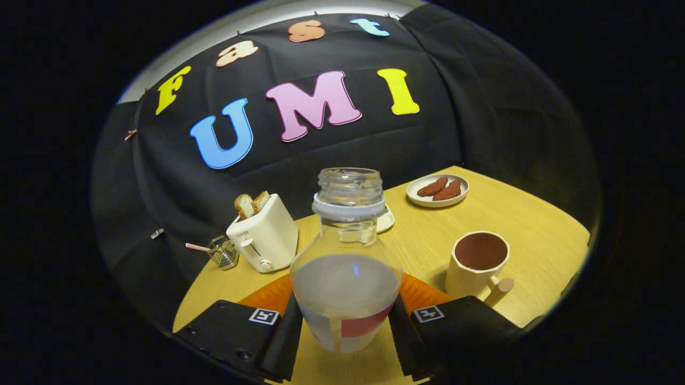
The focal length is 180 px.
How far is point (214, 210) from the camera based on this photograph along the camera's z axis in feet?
2.111

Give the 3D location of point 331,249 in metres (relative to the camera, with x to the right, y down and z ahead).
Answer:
(-0.008, 0.029, 0.084)

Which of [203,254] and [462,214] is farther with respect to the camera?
[203,254]

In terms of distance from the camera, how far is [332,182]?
8.0 cm

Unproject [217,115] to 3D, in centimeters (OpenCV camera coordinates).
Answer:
(-56.8, -42.6, 52.4)

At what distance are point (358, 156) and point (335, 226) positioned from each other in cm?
66.8

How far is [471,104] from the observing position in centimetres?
62.7

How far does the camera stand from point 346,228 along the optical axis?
0.080m

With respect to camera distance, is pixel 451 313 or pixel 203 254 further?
pixel 203 254

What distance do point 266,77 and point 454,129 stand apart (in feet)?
3.271

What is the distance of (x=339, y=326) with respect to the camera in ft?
0.245

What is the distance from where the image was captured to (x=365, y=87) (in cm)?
62.0

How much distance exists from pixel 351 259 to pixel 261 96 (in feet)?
2.600

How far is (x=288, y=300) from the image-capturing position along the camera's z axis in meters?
0.088

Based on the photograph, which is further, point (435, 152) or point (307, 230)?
point (435, 152)

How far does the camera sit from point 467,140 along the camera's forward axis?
771 millimetres

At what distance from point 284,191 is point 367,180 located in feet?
2.197
